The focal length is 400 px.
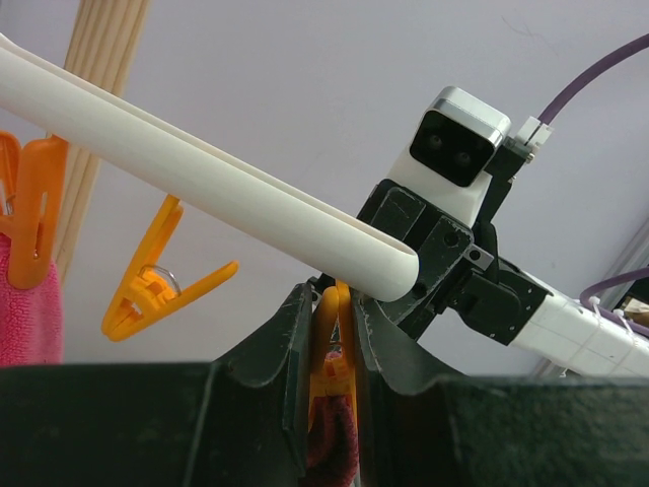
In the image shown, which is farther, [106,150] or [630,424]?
[106,150]

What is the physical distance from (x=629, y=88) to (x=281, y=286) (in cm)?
61.7

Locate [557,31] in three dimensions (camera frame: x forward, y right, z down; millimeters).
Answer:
(556, 323, -301)

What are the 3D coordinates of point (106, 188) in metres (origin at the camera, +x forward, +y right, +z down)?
(0.554, -0.314, -0.079)

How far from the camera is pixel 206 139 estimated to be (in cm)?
54.5

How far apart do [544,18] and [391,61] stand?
224 mm

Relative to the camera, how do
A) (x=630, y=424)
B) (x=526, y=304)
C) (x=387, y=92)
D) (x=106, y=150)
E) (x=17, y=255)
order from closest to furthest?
(x=630, y=424) < (x=106, y=150) < (x=17, y=255) < (x=526, y=304) < (x=387, y=92)

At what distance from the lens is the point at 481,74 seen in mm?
563

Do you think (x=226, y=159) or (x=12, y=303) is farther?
(x=12, y=303)

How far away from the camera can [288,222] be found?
11.8 centimetres

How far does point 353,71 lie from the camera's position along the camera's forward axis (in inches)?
21.28

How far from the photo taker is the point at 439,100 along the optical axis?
0.667 ft

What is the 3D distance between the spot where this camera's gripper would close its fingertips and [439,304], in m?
0.12

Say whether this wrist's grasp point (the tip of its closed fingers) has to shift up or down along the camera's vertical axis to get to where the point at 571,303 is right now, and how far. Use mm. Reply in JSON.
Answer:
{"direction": "down", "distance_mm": 31}

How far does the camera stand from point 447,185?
0.728ft

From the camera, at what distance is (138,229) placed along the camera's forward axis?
58.2cm

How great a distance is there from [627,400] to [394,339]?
0.06m

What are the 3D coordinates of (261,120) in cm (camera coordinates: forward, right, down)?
(54.6, -9.5, -17.1)

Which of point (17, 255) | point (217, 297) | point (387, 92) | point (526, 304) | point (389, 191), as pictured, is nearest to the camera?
point (17, 255)

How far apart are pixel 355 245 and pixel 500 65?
0.56 metres

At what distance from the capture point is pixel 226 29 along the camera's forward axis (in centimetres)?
50.5

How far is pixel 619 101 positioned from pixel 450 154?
1.870 feet

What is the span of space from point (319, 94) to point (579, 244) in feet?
1.66

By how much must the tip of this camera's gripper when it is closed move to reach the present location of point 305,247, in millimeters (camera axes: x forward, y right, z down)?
(-29, -8, -18)

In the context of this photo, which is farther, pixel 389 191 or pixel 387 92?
pixel 387 92

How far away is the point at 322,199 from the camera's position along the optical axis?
0.59m

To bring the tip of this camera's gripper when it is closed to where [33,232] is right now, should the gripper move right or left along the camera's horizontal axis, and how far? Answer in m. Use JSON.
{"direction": "left", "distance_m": 0.108}
